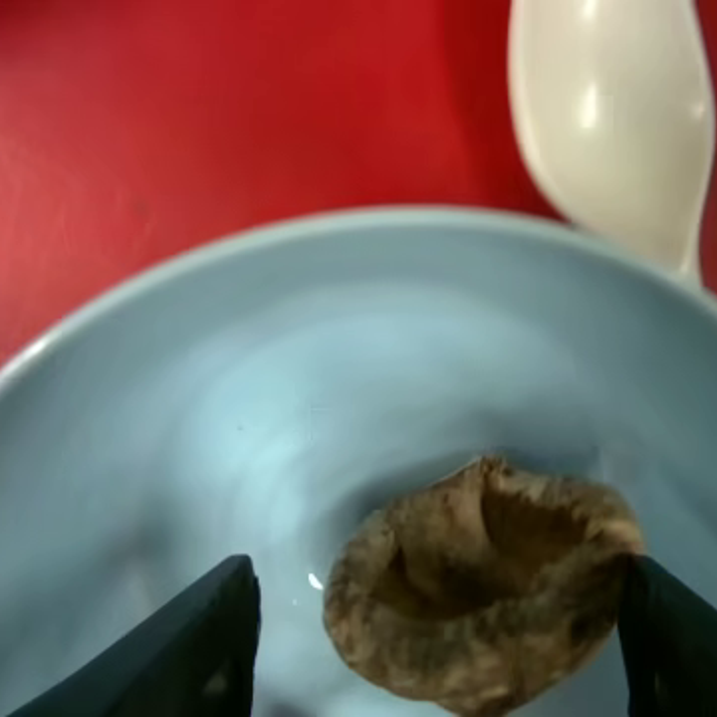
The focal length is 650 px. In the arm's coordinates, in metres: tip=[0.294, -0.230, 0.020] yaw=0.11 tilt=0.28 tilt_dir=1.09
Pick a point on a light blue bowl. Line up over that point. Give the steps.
Light blue bowl: at (349, 349)
Where the gripper would land: (431, 561)
Gap right in the picture: about -0.012 m
Gap up in the picture: about 0.031 m
Picture right, in the arm's axes = (cos(yaw), sin(yaw)) = (cos(0.11), sin(0.11)) = (0.994, 0.110)
Picture up, in the arm's axes = (-sin(yaw), cos(yaw)) = (-0.110, 0.994)
Move = gap right * picture right + gap up * picture up = -0.012 * (0.994, 0.110) + 0.031 * (-0.110, 0.994) = (-0.015, 0.029) m
Target = tip + move = (0.294, -0.230) + (-0.015, 0.029) = (0.279, -0.201) m
Length of the move = sqrt((-0.015)^2 + 0.029^2) = 0.033 m
Lined up before moving (within 0.02 m)? 0.033 >= 0.02, so no
